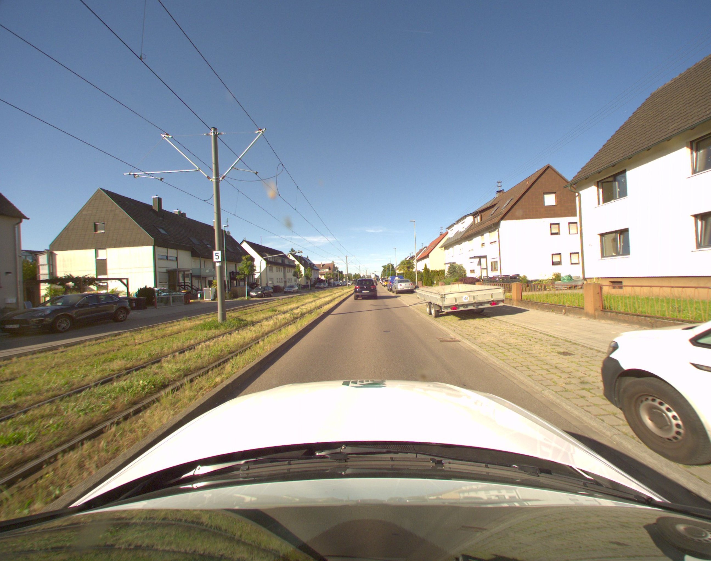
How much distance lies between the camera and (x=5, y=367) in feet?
17.6

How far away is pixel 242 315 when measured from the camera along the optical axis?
41.4 feet

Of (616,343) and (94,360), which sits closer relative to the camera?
(616,343)

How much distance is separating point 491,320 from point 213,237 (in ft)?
152

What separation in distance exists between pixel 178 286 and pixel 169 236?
634 cm

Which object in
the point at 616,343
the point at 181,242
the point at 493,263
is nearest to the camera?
the point at 616,343

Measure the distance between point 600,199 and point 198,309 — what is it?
1045 inches

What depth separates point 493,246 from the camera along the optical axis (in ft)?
84.3

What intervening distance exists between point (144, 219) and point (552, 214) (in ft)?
140

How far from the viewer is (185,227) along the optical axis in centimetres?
3816

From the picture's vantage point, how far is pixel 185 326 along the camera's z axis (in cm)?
1008

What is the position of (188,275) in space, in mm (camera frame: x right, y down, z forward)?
(-21825, -364, 33811)

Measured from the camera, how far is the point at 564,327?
6.69 metres

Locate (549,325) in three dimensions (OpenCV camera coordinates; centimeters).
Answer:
(499, 122, 704)

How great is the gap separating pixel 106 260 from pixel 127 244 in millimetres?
2888

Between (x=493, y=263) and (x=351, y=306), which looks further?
(x=493, y=263)

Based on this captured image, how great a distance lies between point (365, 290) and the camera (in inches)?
782

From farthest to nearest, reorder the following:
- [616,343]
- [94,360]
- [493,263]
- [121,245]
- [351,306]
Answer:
[121,245], [493,263], [351,306], [94,360], [616,343]

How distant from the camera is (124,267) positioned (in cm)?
2827

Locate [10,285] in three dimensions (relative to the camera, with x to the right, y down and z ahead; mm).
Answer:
(-22201, 414, 16887)

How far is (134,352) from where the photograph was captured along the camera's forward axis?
6.01m

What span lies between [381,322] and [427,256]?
48.2 m

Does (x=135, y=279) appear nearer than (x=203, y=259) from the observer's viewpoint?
Yes
